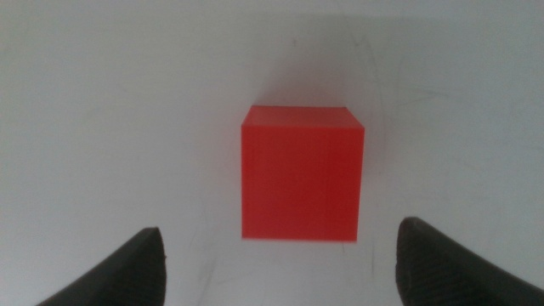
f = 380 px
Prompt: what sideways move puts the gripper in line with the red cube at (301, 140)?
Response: Right 0.007 m

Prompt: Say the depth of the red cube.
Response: About 0.151 m

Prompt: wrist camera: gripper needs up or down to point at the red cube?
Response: Up

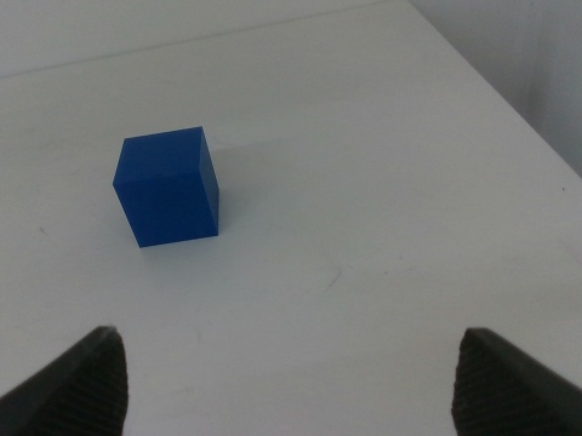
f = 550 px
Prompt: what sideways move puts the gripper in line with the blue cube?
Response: Left 0.062 m

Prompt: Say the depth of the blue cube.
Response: About 0.312 m

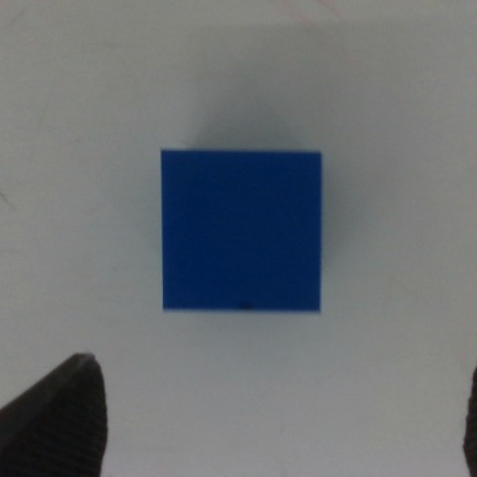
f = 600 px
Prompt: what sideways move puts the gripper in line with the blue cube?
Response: Left 0.011 m

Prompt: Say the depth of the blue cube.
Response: About 0.188 m

